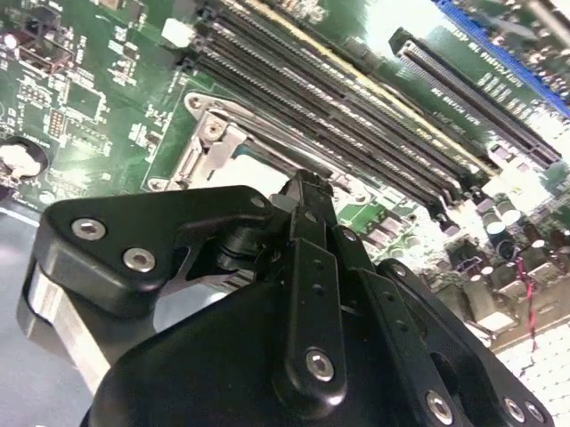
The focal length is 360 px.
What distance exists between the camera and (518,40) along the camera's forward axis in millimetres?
96

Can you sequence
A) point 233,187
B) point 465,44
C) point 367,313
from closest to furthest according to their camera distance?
point 367,313, point 233,187, point 465,44

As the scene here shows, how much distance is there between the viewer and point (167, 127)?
0.168m

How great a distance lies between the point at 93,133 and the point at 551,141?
0.707ft

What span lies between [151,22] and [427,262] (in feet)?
0.621

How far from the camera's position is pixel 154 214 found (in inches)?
3.27

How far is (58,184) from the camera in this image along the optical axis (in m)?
0.197

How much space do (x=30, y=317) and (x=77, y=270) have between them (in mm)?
22

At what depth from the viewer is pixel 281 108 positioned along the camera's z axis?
0.505 feet

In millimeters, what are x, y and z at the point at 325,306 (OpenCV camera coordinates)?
(9, 21, 78)

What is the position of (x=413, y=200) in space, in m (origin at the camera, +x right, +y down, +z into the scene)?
(0.066, -0.006, 0.179)

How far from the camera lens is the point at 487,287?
20.6 cm

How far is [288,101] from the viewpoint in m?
0.155

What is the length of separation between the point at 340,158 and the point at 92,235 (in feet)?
0.403

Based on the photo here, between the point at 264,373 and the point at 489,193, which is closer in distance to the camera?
the point at 264,373

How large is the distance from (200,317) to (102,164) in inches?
5.80

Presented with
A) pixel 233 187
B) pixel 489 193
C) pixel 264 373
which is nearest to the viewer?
pixel 264 373

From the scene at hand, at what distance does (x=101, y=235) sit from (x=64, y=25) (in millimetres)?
121

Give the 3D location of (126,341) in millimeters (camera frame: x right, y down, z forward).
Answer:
(-29, 24, 65)

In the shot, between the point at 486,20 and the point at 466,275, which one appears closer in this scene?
the point at 486,20

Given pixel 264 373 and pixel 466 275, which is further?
pixel 466 275

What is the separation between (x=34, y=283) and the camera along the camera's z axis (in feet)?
0.232

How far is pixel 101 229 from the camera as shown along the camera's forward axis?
0.234ft
